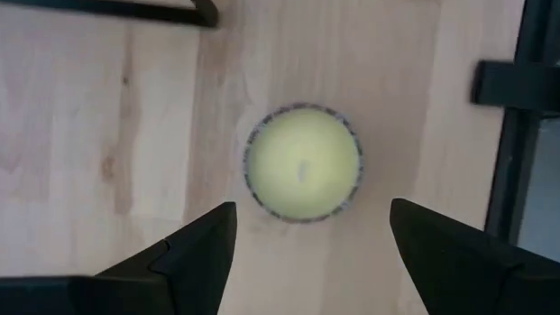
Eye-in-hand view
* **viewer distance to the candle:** 0.15 m.
